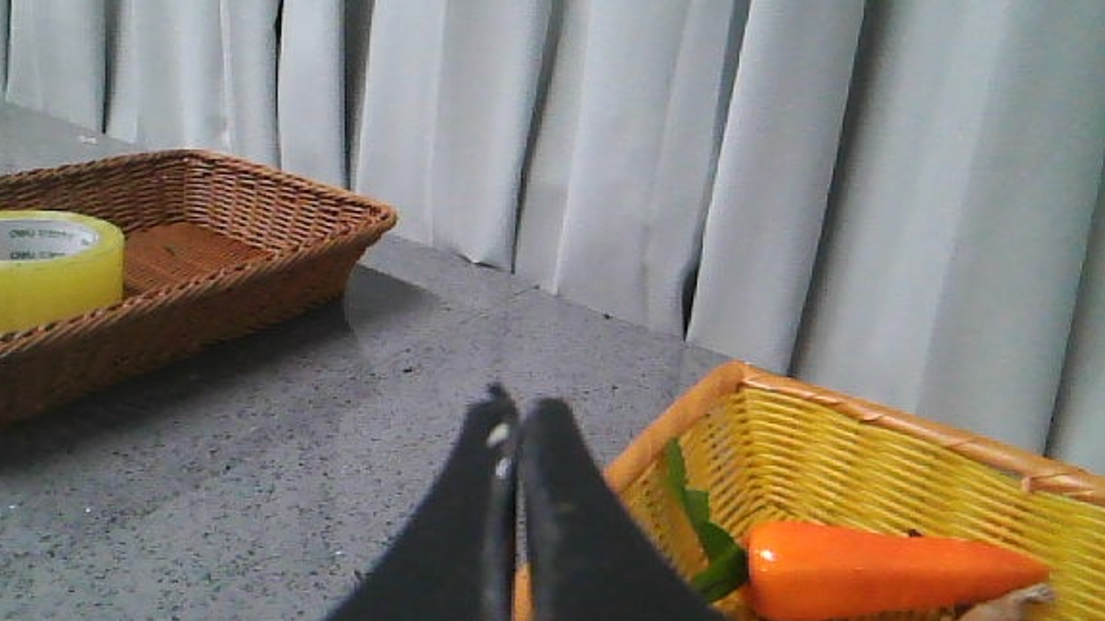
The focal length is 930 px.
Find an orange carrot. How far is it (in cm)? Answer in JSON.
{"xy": [814, 574], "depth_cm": 39.8}
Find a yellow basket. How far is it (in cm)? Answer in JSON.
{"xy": [776, 445], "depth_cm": 49.9}
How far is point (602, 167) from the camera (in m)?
0.696
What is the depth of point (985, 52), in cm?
56.3
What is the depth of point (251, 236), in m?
0.744
